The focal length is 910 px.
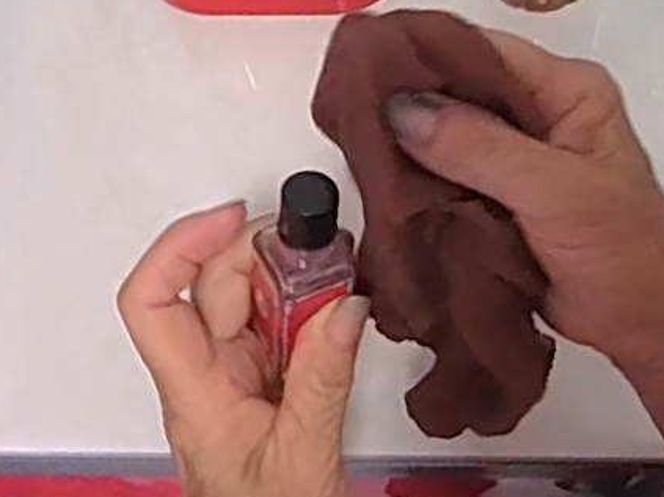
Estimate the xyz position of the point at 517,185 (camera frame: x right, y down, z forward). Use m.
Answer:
(0.053, -0.018, 0.250)

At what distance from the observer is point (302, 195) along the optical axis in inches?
10.35

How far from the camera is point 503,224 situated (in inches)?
10.28

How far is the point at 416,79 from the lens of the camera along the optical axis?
0.840ft

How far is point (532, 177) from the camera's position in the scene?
24.8cm

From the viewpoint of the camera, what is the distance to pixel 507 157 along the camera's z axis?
0.250 m

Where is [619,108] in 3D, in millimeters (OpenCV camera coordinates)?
(89, -43, 269)

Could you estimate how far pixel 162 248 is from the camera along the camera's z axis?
28.5cm

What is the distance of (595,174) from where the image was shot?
255mm

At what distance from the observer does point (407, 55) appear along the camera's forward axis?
252 millimetres

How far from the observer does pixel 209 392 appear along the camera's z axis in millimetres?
285

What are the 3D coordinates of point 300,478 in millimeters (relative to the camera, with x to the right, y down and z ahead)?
(-8, 69, 283)
